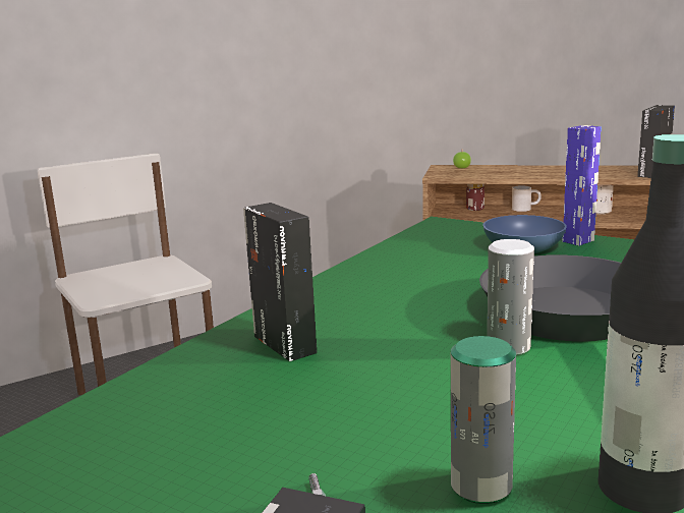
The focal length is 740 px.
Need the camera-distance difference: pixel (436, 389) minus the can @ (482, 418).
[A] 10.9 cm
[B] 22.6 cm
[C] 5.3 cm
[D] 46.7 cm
B
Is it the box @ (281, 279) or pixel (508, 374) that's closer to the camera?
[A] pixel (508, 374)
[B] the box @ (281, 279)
A
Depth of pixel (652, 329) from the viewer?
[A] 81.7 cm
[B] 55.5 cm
B
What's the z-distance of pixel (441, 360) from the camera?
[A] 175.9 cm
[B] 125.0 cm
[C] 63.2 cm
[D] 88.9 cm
D
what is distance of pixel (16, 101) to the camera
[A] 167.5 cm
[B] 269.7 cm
B
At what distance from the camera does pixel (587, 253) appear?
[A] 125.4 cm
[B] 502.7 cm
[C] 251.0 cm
A
